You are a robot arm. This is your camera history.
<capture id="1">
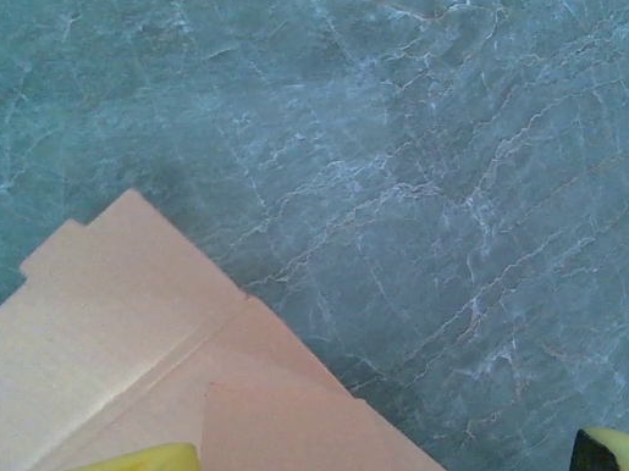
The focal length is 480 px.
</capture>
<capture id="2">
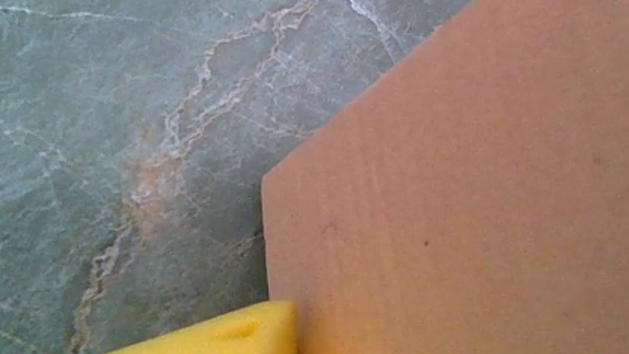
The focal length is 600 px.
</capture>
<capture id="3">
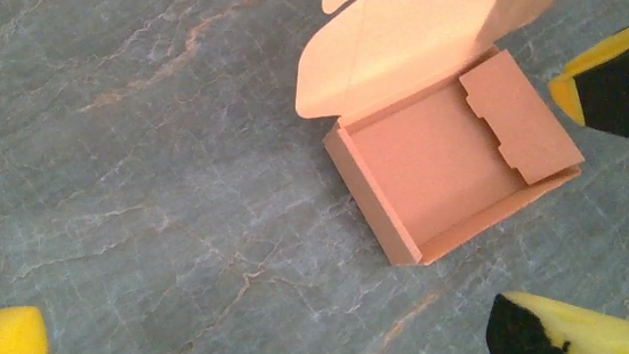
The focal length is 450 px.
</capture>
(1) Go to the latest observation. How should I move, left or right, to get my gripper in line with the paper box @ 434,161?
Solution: right
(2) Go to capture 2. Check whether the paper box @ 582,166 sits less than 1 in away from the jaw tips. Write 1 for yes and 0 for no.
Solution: 0
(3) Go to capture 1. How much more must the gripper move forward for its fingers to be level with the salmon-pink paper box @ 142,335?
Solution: 2.2 in
